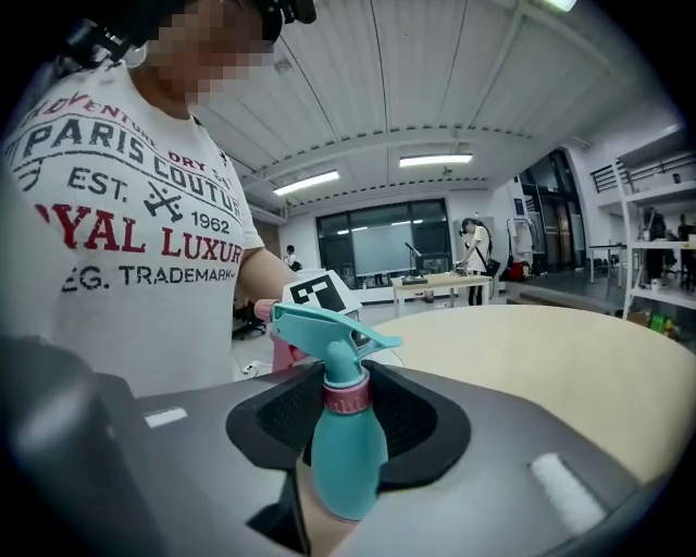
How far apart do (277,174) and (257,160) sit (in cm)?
41.2

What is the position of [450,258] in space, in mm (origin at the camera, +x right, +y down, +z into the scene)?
(2667, -643, 3862)

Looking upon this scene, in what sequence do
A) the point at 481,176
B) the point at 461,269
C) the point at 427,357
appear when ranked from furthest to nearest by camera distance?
1. the point at 481,176
2. the point at 461,269
3. the point at 427,357

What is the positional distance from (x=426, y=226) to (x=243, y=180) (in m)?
4.289

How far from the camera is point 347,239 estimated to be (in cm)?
443.7

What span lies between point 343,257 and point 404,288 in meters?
3.172

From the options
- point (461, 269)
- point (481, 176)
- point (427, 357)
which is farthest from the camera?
point (481, 176)

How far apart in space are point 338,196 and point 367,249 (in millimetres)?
1600

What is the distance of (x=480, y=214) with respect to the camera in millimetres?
3299

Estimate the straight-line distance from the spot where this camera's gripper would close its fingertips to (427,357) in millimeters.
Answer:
350

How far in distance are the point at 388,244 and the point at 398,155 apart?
2199 millimetres

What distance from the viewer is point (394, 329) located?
21.72 inches

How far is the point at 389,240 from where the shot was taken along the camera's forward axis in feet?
13.776

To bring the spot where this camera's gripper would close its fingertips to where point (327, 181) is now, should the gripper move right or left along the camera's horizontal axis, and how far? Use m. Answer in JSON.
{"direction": "left", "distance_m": 0.427}

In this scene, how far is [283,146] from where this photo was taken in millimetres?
1917

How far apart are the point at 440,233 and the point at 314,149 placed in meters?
3.499

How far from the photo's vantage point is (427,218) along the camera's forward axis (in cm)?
389.0

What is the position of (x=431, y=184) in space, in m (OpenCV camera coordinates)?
(2.016, -2.402, 3.410)

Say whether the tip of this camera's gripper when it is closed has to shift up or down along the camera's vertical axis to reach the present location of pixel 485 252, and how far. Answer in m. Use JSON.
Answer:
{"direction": "up", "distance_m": 0.429}

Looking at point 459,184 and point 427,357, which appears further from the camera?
point 459,184

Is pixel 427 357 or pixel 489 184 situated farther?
pixel 489 184

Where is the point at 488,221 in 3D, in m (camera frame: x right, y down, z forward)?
(3.498, -1.537, 3.225)

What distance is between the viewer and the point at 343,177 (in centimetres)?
311.8

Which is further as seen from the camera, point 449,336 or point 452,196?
point 452,196

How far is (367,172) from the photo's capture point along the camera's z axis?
9.702ft

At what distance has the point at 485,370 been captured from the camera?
0.263 m

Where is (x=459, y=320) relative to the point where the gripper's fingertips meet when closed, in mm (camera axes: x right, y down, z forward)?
(413, 83, 421)
